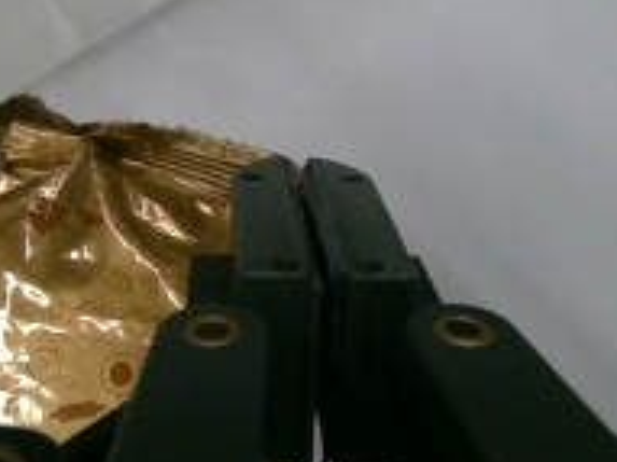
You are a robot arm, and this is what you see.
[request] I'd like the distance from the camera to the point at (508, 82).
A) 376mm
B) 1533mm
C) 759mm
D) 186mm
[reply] D) 186mm
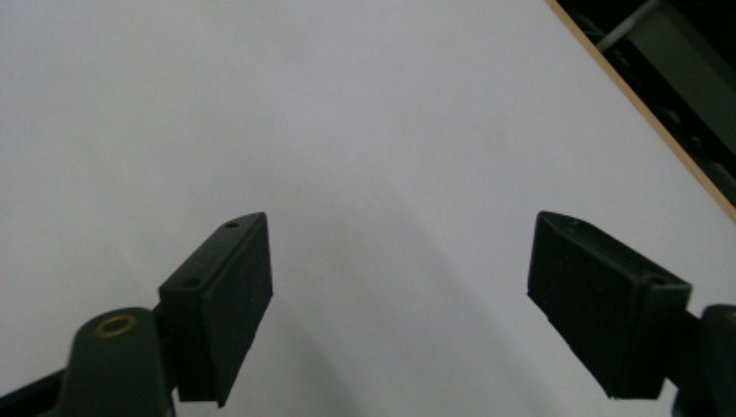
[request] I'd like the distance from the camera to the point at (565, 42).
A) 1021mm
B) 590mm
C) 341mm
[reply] C) 341mm
